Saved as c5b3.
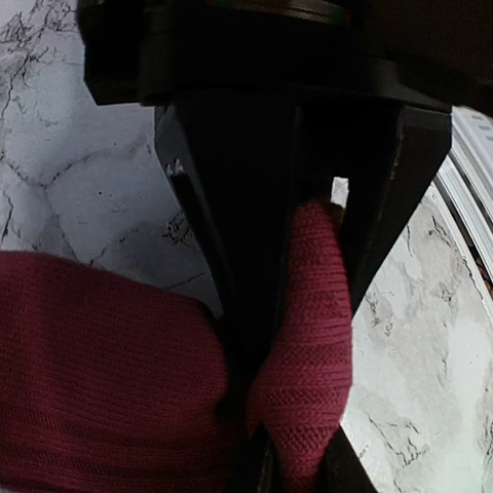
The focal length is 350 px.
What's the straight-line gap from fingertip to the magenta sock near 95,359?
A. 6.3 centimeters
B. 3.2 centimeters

A

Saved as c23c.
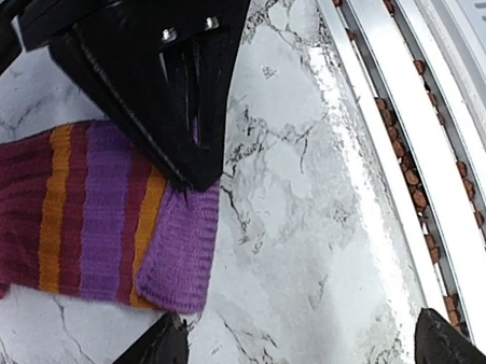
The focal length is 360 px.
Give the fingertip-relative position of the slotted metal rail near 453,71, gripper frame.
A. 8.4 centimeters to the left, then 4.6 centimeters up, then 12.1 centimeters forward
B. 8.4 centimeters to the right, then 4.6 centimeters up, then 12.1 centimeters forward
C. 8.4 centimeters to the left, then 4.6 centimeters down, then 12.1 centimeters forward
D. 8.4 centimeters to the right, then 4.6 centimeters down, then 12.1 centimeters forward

B

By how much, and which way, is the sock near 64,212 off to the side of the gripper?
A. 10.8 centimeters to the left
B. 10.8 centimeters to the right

A

